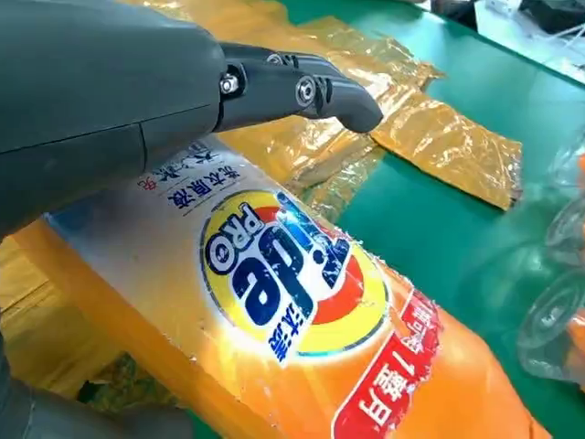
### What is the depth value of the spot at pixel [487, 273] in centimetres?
21.9

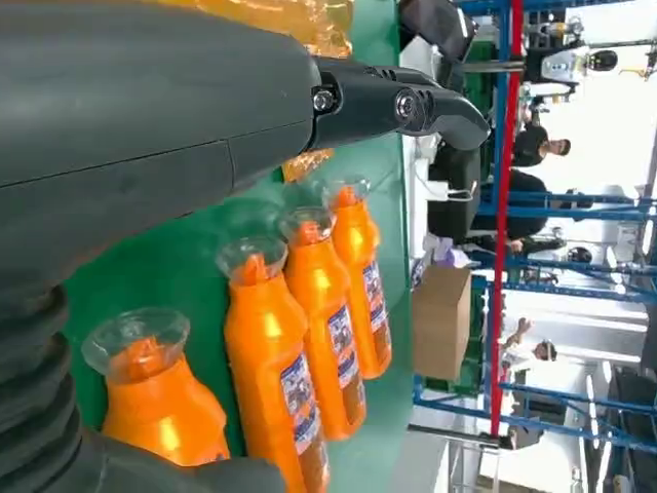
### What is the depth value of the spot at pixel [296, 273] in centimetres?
51.3

